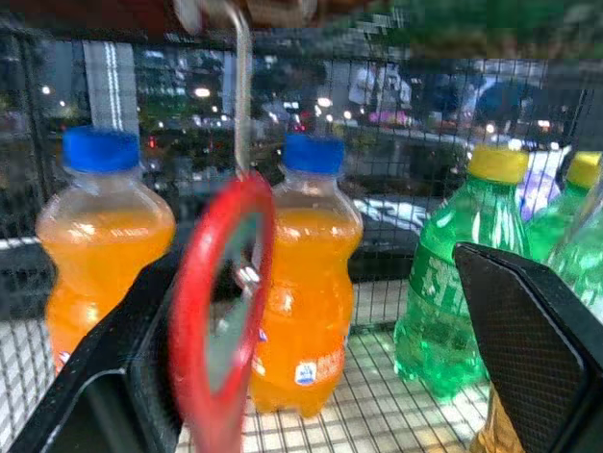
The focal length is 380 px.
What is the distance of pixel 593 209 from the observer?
0.448 ft

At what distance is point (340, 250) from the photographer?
0.197m

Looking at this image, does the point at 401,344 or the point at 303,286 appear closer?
the point at 303,286

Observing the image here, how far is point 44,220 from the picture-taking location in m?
0.167

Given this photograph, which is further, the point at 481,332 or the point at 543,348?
the point at 481,332

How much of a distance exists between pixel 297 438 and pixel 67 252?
16.6cm

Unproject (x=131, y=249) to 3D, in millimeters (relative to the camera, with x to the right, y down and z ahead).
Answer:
(-75, 10, 167)

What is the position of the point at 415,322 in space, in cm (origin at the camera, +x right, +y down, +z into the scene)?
(7.9, 6.6, 26.0)

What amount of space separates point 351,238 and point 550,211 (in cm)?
14.0

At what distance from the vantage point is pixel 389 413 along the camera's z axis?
9.91 inches

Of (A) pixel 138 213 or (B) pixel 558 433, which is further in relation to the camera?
(A) pixel 138 213

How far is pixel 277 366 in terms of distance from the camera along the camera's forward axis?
22.2cm

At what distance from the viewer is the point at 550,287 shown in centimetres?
7.0

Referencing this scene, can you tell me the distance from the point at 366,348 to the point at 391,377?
0.034 m

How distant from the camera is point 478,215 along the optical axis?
0.222 m

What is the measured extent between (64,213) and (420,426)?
23.8 cm

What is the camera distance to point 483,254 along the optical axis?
8.8 centimetres
